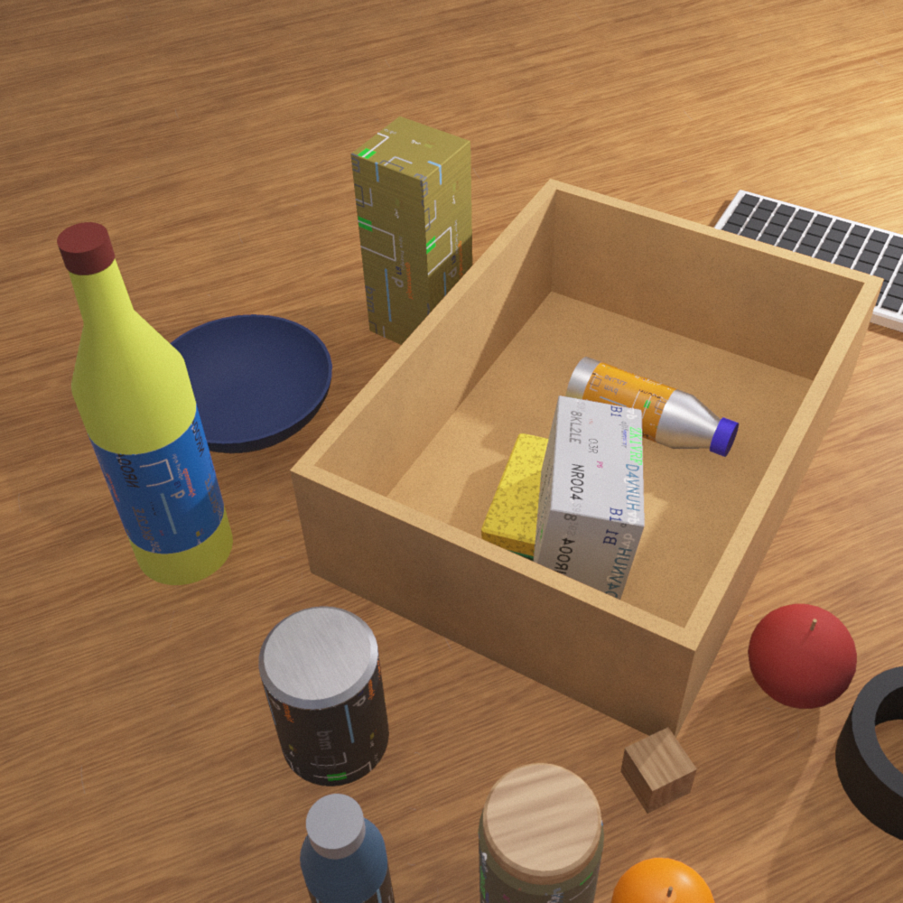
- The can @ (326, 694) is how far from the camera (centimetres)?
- 67.3 cm
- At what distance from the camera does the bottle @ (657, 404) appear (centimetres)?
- 91.6 cm
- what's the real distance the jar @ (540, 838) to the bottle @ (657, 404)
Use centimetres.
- 43.2 cm
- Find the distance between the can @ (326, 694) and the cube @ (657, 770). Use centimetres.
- 21.9 cm
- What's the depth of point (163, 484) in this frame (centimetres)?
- 78.2 cm
